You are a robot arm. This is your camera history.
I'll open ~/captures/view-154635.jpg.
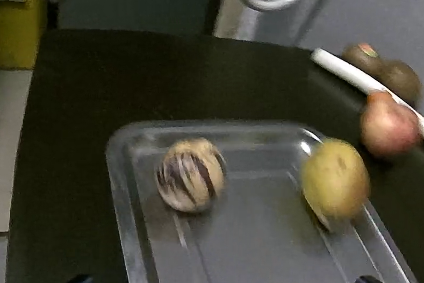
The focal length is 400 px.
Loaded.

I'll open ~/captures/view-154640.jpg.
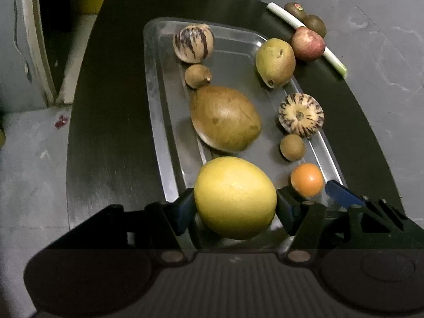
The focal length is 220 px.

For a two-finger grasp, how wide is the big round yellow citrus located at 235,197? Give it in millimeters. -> 51 mm
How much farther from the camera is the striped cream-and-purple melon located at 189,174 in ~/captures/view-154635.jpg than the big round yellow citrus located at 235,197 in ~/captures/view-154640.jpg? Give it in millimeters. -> 146 mm
